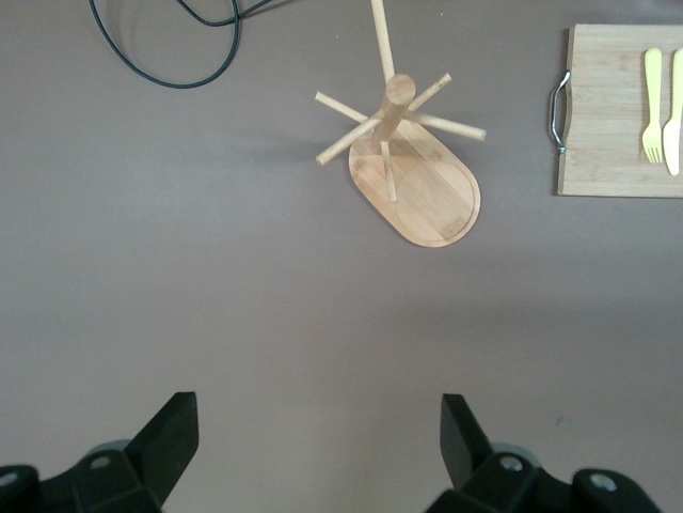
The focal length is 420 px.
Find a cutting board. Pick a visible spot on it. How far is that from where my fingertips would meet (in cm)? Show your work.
Where the fingertips would meet: at (318, 417), depth ≈ 16.4 cm
Cutting board: at (603, 162), depth ≈ 60.0 cm
Ahead = object depth - fingertip depth = 60.0 - 16.4 = 43.6 cm
Right of the fingertips ≈ 38.8 cm
Down from the fingertips ≈ -20.6 cm
Distance = sqrt(ahead^2 + right^2 + down^2) = sqrt(43.6^2 + 38.8^2 + (-20.6)^2) = 61.9 cm
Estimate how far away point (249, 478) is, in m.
0.681
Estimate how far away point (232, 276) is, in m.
0.644
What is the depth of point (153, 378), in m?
0.664
